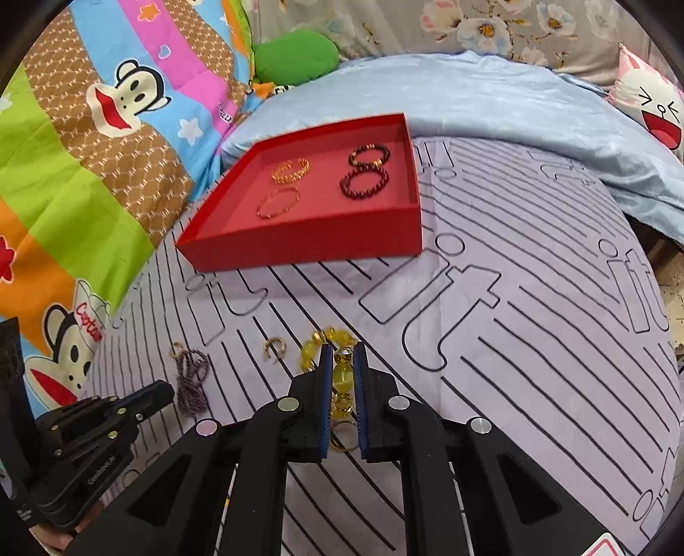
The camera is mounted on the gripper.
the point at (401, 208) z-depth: 17 centimeters
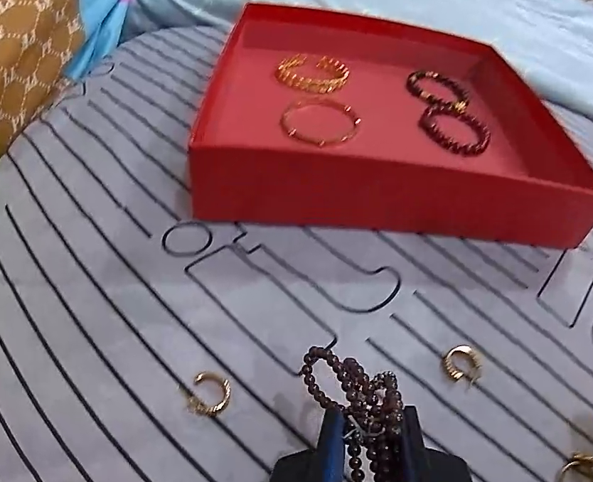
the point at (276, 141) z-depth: 28 centimeters
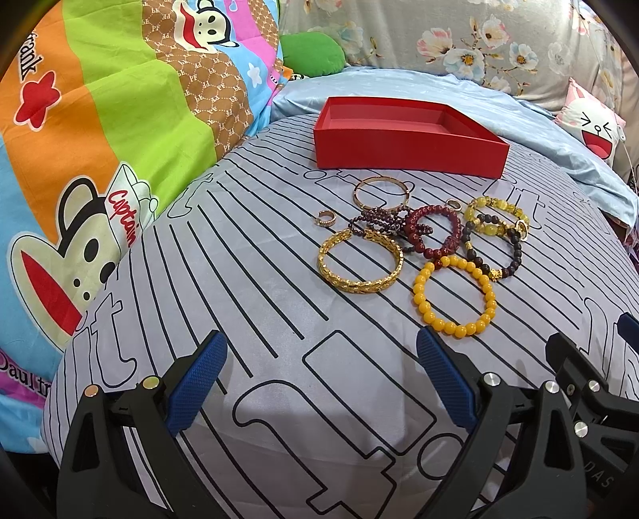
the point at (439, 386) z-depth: 8 centimeters
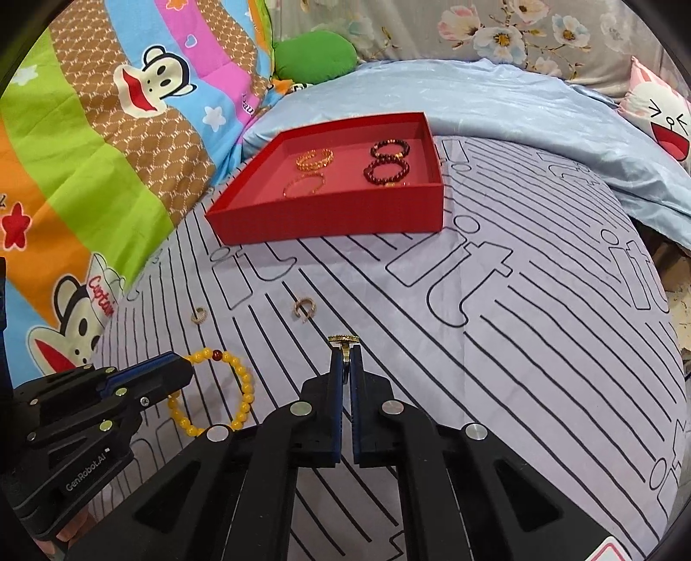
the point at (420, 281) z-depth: 20 centimeters
